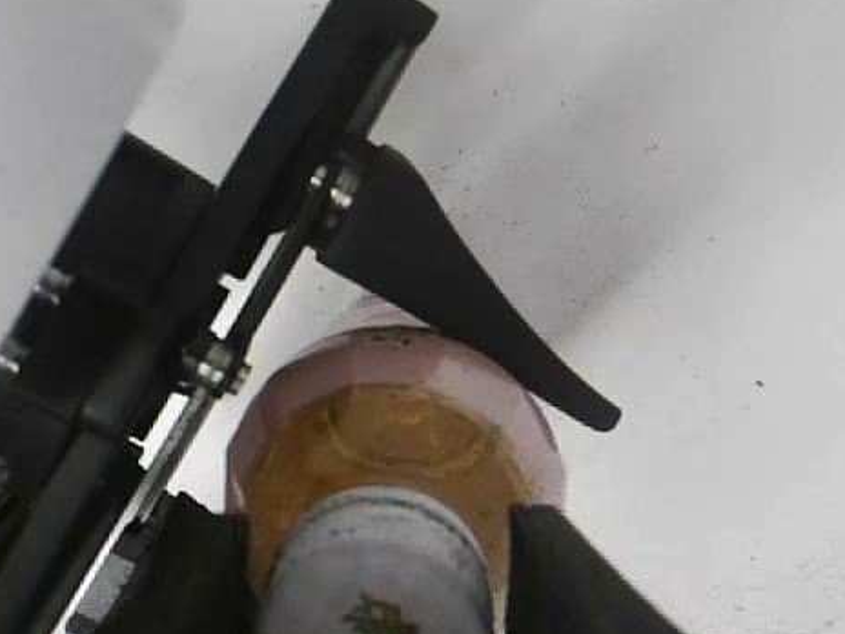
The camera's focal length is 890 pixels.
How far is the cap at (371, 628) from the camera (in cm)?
10.7
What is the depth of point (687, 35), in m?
0.292
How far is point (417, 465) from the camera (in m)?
0.136
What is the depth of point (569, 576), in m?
0.096
